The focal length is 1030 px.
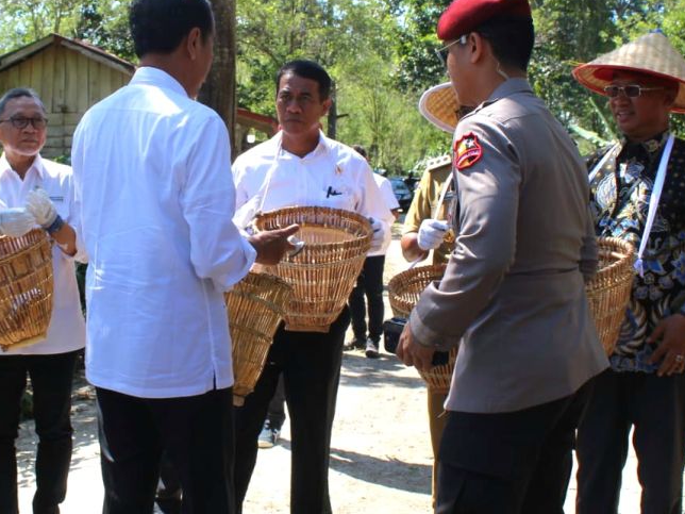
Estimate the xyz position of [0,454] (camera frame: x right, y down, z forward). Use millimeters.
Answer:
(-1485, 860, 4437)

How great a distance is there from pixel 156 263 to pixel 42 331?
1.25 metres

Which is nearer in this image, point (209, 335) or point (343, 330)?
point (209, 335)

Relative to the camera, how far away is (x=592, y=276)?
11.5 ft

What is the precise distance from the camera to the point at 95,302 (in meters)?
3.25

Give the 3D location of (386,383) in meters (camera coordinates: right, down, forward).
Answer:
(0.36, 1.05, 8.73)

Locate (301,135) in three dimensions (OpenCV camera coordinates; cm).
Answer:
(-19, -56, 475)

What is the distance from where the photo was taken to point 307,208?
4.27 meters

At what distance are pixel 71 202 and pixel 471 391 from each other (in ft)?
7.22

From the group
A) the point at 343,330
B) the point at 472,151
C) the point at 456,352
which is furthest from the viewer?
the point at 343,330

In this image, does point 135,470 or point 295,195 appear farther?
point 295,195

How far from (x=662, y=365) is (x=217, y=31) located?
15.0 feet

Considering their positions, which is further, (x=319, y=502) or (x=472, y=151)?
(x=319, y=502)

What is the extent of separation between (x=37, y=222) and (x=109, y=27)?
34632mm

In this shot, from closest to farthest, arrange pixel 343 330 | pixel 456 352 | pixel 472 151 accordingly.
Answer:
pixel 472 151
pixel 456 352
pixel 343 330

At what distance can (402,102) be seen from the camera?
53.6m

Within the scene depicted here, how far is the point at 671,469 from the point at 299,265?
163cm

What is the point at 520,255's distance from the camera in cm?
300

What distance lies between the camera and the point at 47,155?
15490mm

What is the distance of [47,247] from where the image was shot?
4.03m

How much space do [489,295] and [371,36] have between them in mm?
33601

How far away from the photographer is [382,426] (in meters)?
7.24

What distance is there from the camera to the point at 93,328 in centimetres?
326
